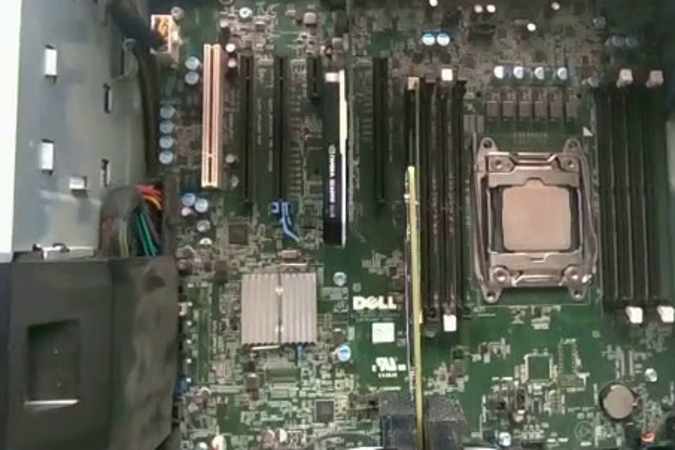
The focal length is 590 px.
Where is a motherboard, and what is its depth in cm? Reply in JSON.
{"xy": [499, 127], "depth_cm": 37.6}
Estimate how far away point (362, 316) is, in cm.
36.1
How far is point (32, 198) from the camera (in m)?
0.22
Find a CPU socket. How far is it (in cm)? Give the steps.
Position in the image: (537, 242)
Opposite edges: (533, 153), (536, 287)
Size in pixels = √((536 - 533)² + (287 - 153)²) = 134 px
True size ≈ 8.4 cm
Distance = focal length · true size / size in pixels = 590 · 8.4 / 134 = 37.0 cm
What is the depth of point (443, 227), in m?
0.36
